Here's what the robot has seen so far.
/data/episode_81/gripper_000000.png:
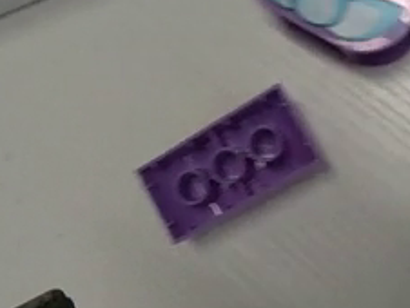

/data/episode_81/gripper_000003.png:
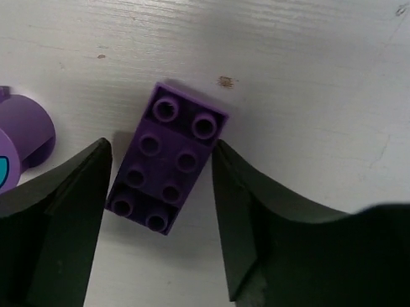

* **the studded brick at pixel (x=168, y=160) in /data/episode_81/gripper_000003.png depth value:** 13.5 cm
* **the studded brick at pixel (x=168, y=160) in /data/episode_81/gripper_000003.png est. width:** 3.1 cm
